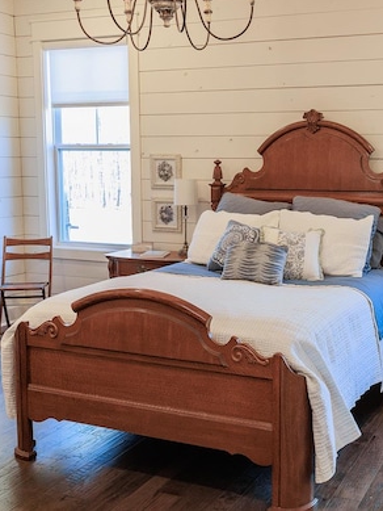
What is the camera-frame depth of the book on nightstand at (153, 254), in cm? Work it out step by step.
Opposite edges: (141, 253), (168, 255)
Physical size across the view: about 19.6 cm
Size in pixels = sqrt((168 - 141)^2 + (255 - 253)^2) = 27 px
Focal length: about 650 px
Distance from the camera = focal length * physical size / size in pixels = 650 * 19.6 / 27 = 471.9 cm
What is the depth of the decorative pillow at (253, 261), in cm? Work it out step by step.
Opposite edges: (224, 258), (285, 266)
Physical size across the view: about 33.1 cm
Size in pixels = sqrt((285 - 224)^2 + (266 - 258)^2) = 62 px
Distance from the camera = focal length * physical size / size in pixels = 650 * 33.1 / 62 = 347.0 cm
